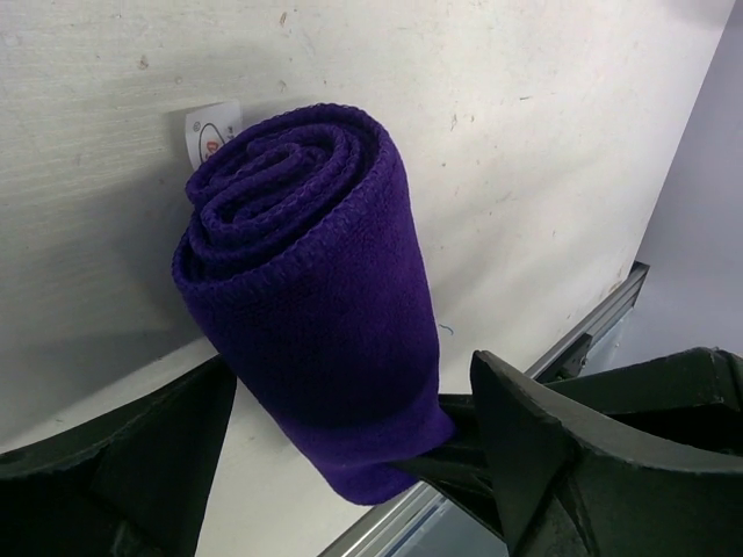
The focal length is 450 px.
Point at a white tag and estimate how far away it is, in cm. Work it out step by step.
Pixel: (215, 124)
Edges: (186, 141), (240, 127)
Size in pixels = √((240 - 186)² + (141 - 127)²) = 56 px
Real size ≈ 1.7 cm
Distance = focal length · real size / size in pixels = 450 · 1.7 / 56 = 13.7 cm
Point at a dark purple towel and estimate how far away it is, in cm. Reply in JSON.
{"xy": [300, 275], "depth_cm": 9.4}
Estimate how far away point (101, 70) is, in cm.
10.7
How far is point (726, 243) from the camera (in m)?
0.593
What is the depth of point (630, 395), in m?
0.158
